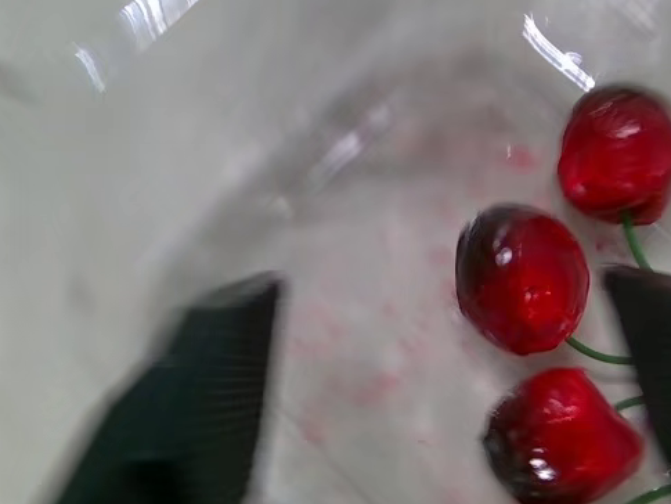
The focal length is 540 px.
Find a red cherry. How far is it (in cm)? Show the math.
Location: (523, 274)
Edge pixels: (522, 207), (522, 355)
Size in pixels = 355 − 207 = 148 px
Actual size ≈ 3.1 cm
Depth = focal length × actual size ÷ size in pixels = 540 × 3.1 ÷ 148 = 11.3 cm
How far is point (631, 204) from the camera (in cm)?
11.9
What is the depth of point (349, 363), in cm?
13.5
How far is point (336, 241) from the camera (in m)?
0.137
